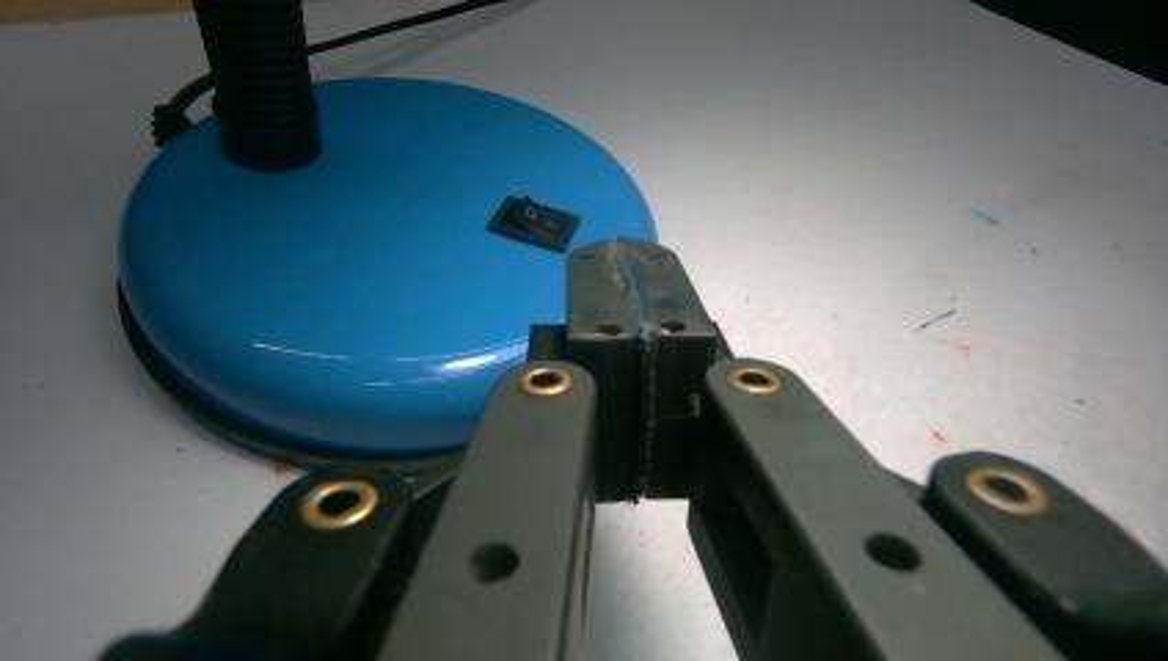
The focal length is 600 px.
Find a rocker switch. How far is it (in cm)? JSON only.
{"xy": [533, 218], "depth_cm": 15.9}
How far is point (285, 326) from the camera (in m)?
0.125
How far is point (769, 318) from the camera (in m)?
0.189
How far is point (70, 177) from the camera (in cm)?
17.7
